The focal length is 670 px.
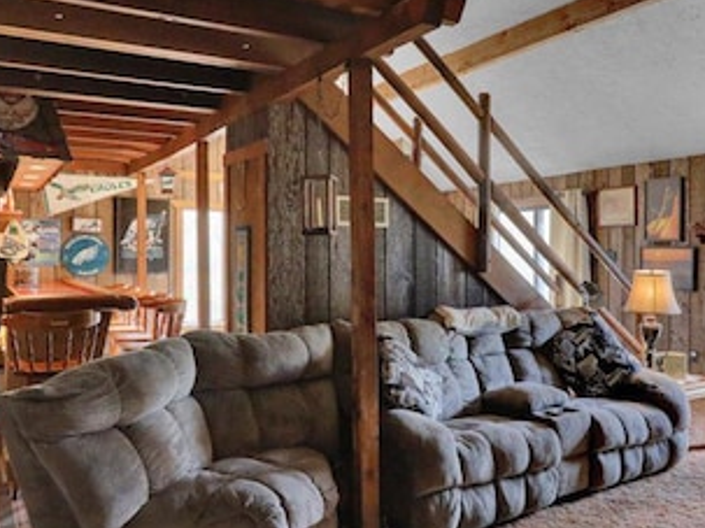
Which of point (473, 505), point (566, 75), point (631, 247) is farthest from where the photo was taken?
point (631, 247)

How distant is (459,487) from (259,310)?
64.1 inches

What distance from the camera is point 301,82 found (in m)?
3.38

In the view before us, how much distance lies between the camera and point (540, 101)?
238 inches

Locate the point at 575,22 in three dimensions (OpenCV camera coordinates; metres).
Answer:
(1.57, -1.69, 4.52)

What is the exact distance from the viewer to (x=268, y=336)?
337 centimetres

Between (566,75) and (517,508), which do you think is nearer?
(517,508)

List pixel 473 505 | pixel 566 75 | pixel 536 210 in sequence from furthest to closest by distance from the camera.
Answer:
pixel 536 210 → pixel 566 75 → pixel 473 505

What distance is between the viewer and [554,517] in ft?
11.0

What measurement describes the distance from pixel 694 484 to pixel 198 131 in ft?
13.1

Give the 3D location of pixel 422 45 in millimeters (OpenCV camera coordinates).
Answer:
(418, -1263, 3817)

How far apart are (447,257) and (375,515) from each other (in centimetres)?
186

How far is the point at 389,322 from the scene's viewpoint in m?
3.83

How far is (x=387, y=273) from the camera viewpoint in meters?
4.19

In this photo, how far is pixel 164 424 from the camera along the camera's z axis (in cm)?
278

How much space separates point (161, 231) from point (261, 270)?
5.02 m

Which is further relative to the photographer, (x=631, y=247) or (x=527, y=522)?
(x=631, y=247)

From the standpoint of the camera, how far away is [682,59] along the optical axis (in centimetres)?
468

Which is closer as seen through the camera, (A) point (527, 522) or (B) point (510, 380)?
(A) point (527, 522)

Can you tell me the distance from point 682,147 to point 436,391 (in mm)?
3889

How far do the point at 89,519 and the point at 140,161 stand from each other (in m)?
4.71

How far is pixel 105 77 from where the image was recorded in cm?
372

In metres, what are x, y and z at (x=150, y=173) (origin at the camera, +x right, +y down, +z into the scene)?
(-2.36, -1.09, 8.22)
